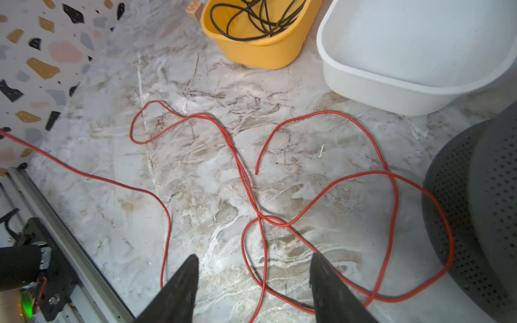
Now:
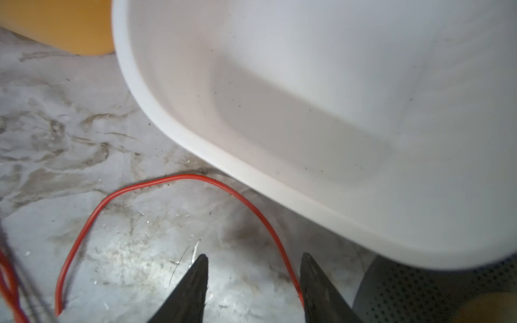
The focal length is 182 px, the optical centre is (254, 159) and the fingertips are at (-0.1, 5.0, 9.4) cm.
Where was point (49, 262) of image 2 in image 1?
[251, 154]
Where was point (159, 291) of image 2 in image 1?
[303, 167]
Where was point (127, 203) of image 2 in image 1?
[287, 128]
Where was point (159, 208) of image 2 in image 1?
[303, 129]
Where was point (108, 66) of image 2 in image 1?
[280, 73]
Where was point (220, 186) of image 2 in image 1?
[337, 113]
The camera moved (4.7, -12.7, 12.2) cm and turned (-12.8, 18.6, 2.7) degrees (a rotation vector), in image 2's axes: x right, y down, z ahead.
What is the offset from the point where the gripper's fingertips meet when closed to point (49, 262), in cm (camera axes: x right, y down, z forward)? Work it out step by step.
Match in image 1: (251, 154)
Lens distortion: small
With the camera's turn undone = (251, 154) rotated by (12.8, -18.6, -2.7) degrees = (187, 112)
Disparity in y = 112 − 262 = -150 px
Pixels from centre = 112 − 159 = -47 px
Depth = (focal length × move down − pixels from centre × move ahead) ÷ disparity = (182 × (-12.7) − (-47) × 12.2) ÷ (-150) = (-2311.4 − (-573.4)) ÷ (-150) = -1738 ÷ (-150) = 11.6 cm
Right of the camera ≈ -13.1 cm
Down from the camera ≈ 6.2 cm
Offset = (right, down, depth) − fingertips = (-13.1, 6.2, 11.6) − (-0.1, 5.0, 9.4) = (-13.0, 1.2, 2.2) cm
If I closed now, would that point be between the fingertips? no
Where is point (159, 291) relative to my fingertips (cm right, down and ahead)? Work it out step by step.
Match in image 1: (303, 167)
Lens distortion: small
With the camera's turn undone = (303, 167) rotated by (12.8, -18.6, -2.7) degrees = (242, 125)
Disparity in y = 125 − 291 = -166 px
Pixels from centre = 125 − 159 = -34 px
Depth = (focal length × move down − pixels from centre × move ahead) ÷ disparity = (182 × (-12.7) − (-34) × 12.2) ÷ (-166) = (-2311.4 − (-414.8)) ÷ (-166) = -1896.6 ÷ (-166) = 11.4 cm
Right of the camera ≈ -5.9 cm
Down from the camera ≈ 7.7 cm
Offset = (right, down, depth) − fingertips = (-5.9, 7.7, 11.4) − (-0.1, 5.0, 9.4) = (-5.8, 2.7, 2.0) cm
If I closed now, would that point be between the fingertips? no
